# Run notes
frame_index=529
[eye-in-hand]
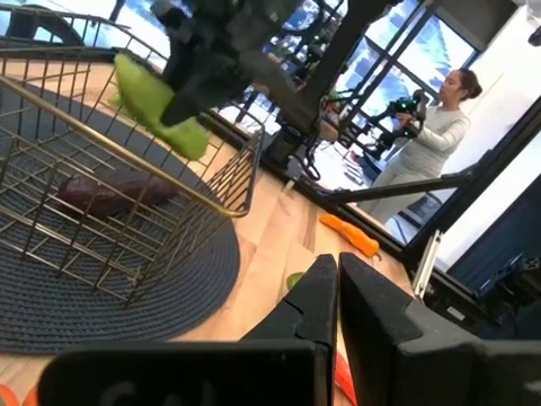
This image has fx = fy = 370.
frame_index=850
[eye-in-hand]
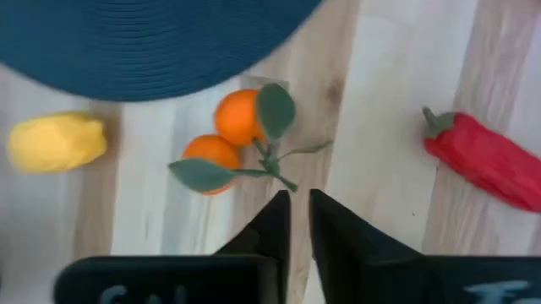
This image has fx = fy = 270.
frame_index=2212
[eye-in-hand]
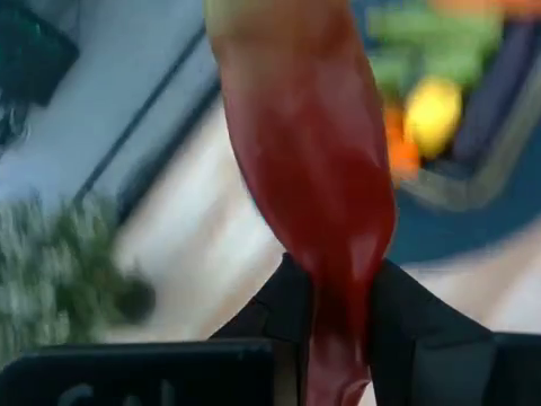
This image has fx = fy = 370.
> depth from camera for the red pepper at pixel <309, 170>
8.3 cm
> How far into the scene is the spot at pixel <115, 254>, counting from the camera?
33.7 cm
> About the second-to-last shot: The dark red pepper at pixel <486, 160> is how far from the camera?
19.2 cm
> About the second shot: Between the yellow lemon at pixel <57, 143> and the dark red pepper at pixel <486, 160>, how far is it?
29.9 cm
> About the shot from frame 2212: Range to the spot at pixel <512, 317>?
27.0 cm
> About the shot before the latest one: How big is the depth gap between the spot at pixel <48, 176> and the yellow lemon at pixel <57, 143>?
4.7 cm
